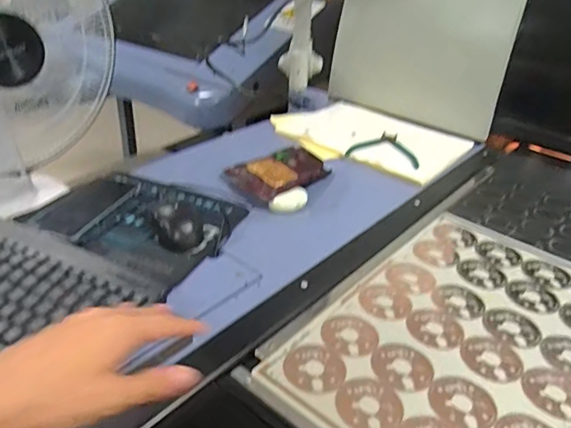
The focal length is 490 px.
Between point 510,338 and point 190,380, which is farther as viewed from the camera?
point 510,338

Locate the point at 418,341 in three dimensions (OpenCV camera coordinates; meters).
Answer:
(0.134, 0.130, 0.500)

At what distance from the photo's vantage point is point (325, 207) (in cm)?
74.5

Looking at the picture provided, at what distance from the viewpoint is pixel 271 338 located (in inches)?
19.34

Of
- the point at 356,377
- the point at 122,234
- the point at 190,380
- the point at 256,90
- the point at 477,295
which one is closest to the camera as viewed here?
the point at 190,380

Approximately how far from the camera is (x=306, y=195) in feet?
2.549

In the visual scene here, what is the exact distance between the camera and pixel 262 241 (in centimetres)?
63.8

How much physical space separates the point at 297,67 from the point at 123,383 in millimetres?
887

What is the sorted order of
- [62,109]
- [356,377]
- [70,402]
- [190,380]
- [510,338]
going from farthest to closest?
[62,109] → [510,338] → [356,377] → [190,380] → [70,402]

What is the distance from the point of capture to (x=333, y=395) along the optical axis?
43.8cm

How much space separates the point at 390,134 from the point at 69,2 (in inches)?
28.57

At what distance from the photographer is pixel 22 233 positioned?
56.5cm

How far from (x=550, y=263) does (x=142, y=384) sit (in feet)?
1.752

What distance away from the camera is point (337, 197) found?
2.527 feet

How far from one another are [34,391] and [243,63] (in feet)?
4.777

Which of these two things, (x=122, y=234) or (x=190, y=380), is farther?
(x=122, y=234)

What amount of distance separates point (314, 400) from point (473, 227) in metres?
0.382

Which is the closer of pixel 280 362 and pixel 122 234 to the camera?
pixel 280 362

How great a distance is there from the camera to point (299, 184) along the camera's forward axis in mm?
790

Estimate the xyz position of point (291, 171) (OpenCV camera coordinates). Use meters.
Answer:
(0.010, -0.070, 0.812)

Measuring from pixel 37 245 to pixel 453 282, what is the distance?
478 millimetres

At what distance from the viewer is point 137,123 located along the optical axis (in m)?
2.400

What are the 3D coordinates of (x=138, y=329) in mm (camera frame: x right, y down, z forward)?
(-103, 81, 344)
